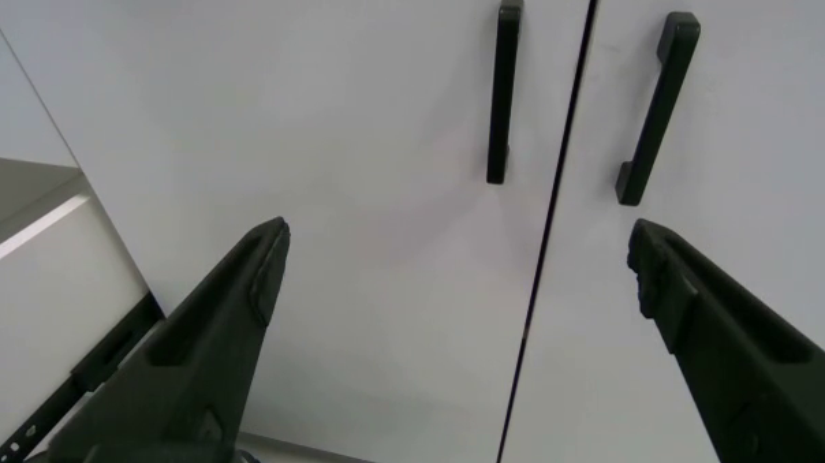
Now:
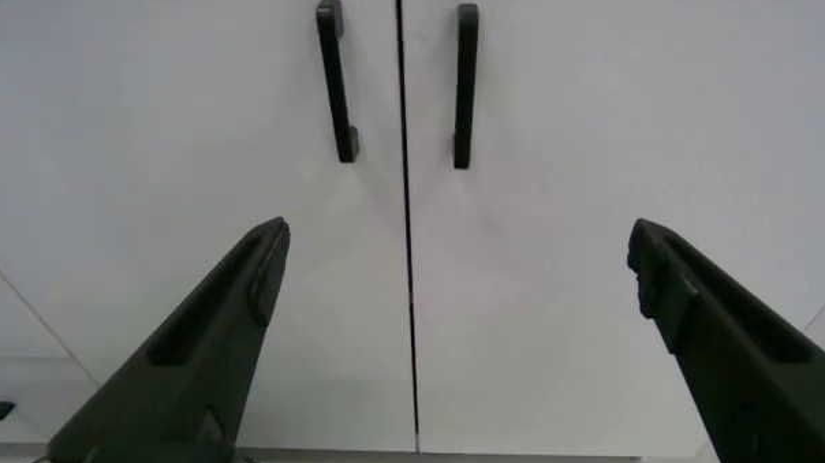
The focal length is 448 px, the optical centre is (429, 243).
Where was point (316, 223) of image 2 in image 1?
[440, 242]
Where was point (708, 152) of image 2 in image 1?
out of view
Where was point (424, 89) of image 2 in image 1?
[600, 109]
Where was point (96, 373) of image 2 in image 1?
hidden
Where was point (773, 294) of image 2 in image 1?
out of view
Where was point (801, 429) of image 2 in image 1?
on the gripper
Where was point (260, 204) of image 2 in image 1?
[385, 216]
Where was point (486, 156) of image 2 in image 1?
[654, 189]
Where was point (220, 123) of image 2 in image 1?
[363, 129]
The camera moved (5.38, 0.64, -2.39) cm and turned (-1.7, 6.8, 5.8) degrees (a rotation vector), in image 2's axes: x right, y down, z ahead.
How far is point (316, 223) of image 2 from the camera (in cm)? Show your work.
In image 1: (440, 242)
Lens distortion: small
Without the rotation = (440, 242) rotated by (1.7, -6.8, -5.8) degrees = (386, 230)
Disparity in x = 386 - 316 = 70 px
Pixels from centre = 386 - 429 = -43 px
Depth = (focal length * move right - pixels from centre * move ahead) / disparity = (448 * 5.38 - (-43) * (-2.39)) / 70 = (2410.24 - 102.77) / 70 = 2307.47 / 70 = 33.0 cm
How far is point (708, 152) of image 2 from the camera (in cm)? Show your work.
In image 1: out of view, so can't triangulate
Depth by eye ~ 27.5 cm
